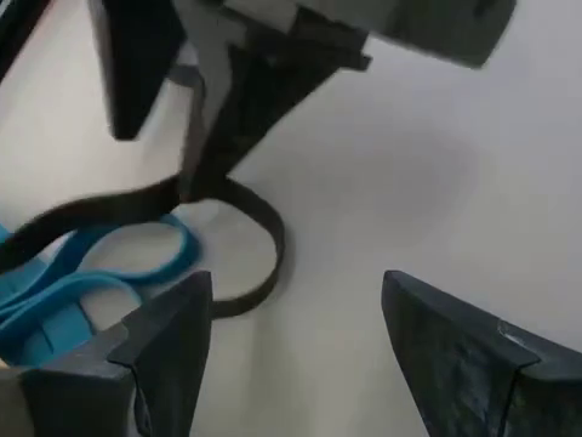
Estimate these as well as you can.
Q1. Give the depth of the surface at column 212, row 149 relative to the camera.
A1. That's 12.9 cm.

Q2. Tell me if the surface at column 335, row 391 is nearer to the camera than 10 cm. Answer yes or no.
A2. no

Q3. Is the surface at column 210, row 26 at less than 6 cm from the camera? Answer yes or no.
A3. no

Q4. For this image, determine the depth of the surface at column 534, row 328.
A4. Somewhere near 13.7 cm.

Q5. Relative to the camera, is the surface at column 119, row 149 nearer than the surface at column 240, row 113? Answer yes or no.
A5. no

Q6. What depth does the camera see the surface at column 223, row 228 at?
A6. It's roughly 16.6 cm from the lens.

